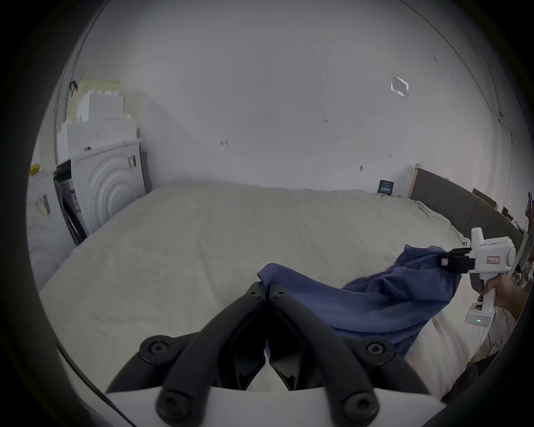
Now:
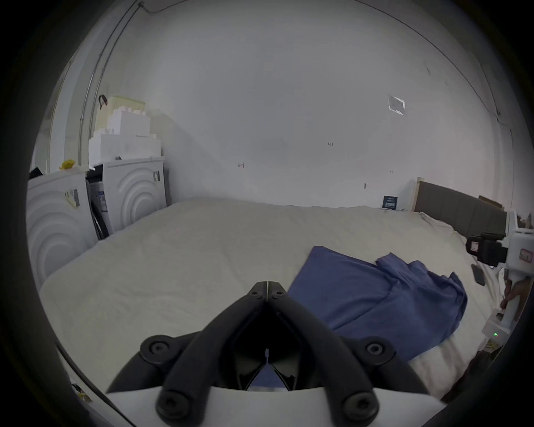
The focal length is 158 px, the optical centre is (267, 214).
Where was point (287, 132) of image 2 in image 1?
[277, 106]
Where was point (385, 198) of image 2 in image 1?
[382, 182]
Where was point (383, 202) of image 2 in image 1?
[379, 187]
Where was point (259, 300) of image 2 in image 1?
on the gripper
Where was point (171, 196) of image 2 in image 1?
[150, 180]
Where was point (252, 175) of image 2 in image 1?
[236, 154]
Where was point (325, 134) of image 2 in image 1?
[320, 110]
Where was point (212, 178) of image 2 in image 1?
[192, 158]
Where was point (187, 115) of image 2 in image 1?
[164, 91]
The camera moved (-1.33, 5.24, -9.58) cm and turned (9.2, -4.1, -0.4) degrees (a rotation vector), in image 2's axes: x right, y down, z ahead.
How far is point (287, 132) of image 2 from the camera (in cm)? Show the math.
Same point in image 1: (277, 106)
Lens distortion: too large to triangulate
Depth: about 100.1 cm
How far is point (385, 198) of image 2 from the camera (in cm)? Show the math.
Same point in image 1: (382, 182)
Lens distortion: too large to triangulate
Depth: about 111.1 cm
